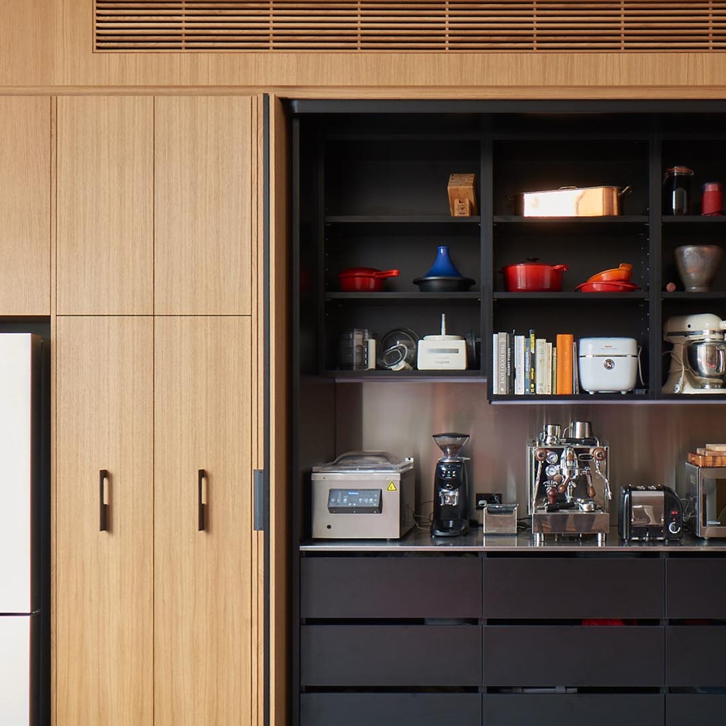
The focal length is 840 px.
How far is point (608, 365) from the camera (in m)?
3.039
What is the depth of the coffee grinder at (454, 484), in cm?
303.5
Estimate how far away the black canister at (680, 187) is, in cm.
307.0
